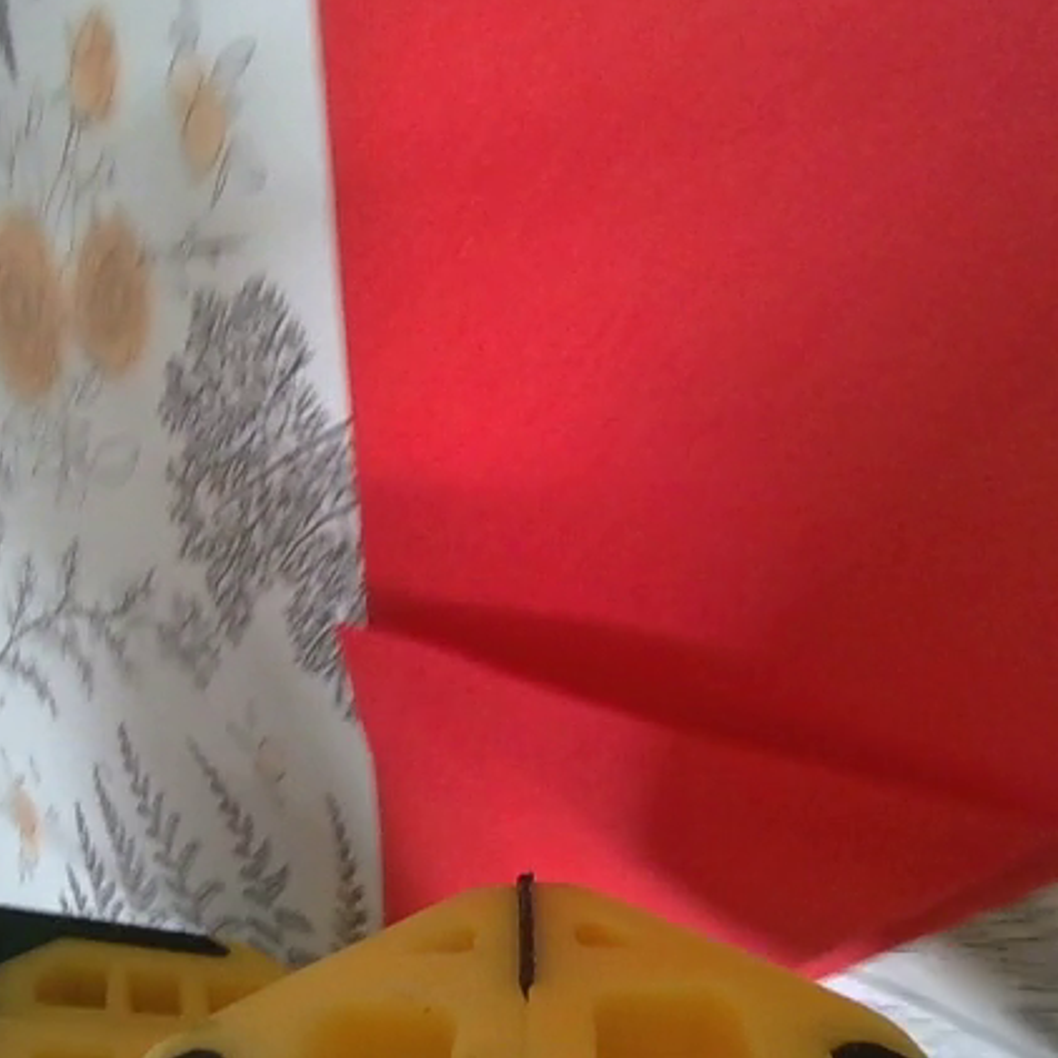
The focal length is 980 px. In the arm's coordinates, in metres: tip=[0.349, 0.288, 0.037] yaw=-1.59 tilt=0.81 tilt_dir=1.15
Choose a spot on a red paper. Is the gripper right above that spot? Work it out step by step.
Red paper: pixel (760, 274)
Going straight down, the gripper lands at: (668, 852)
Error right in the image ≈ 0.010 m
Error up in the image ≈ 0.062 m
Image right, in the arm's axes = (cos(yaw), sin(yaw)) = (cos(-1.59), sin(-1.59)) = (-0.019, -1.000)
Image up, in the arm's axes = (-sin(yaw), cos(yaw)) = (1.000, -0.019)
Move = error right × image right + error up × image up = 0.010 × (-0.019, -1.000) + 0.062 × (1.000, -0.019) = (0.062, -0.011) m
Goal = tip + move = (0.349, 0.288) + (0.062, -0.011) = (0.411, 0.277) m
Length of the move = √(0.062² + (-0.011)²) = 0.063 m
Lined up (within 0.02 m)? 0.063 ≥ 0.02, so no
